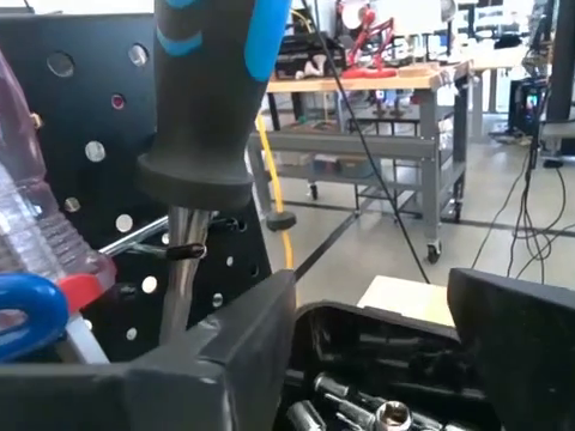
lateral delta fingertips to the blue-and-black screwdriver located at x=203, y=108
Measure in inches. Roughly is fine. left 2
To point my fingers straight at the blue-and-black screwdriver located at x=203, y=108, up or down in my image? up
